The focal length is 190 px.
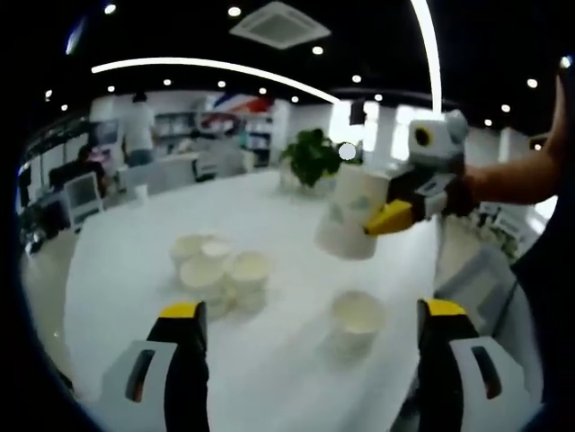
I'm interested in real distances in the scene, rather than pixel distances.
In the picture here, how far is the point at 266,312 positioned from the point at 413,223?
0.257 meters

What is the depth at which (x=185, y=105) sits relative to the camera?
3.421 m

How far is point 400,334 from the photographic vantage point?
0.251 metres

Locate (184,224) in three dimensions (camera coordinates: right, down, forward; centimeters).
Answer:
(-39.3, 1.2, 52.8)

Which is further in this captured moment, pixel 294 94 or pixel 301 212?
pixel 294 94

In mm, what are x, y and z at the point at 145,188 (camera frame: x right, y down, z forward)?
(-734, -148, 638)

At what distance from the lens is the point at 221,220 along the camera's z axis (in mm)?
588

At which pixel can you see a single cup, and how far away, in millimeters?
(358, 318), 204 millimeters

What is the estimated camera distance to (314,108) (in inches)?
218.08

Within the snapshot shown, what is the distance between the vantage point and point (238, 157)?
1875mm

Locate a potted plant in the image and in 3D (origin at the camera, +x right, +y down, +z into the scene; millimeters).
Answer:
[310, 158], at (18, -261, 780)

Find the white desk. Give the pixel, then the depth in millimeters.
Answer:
[287,378], 185 millimeters

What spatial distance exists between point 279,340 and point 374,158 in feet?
17.813

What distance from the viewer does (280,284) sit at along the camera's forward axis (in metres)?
0.356

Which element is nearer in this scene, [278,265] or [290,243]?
[278,265]

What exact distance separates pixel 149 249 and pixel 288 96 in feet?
22.688

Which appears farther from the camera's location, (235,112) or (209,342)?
(235,112)

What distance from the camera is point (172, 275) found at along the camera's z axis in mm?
321

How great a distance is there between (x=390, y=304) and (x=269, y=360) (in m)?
0.241

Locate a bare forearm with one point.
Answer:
[521,172]

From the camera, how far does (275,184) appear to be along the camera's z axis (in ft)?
3.394
